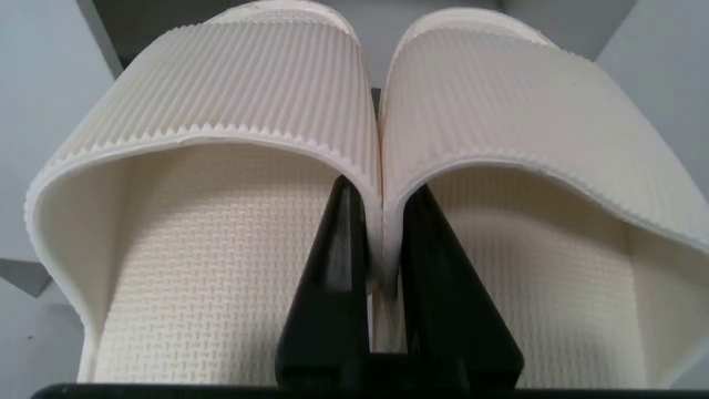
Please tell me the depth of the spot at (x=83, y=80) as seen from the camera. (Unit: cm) 21.4 cm
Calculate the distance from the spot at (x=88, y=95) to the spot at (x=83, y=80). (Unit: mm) 11 mm
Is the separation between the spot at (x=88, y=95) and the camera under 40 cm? yes
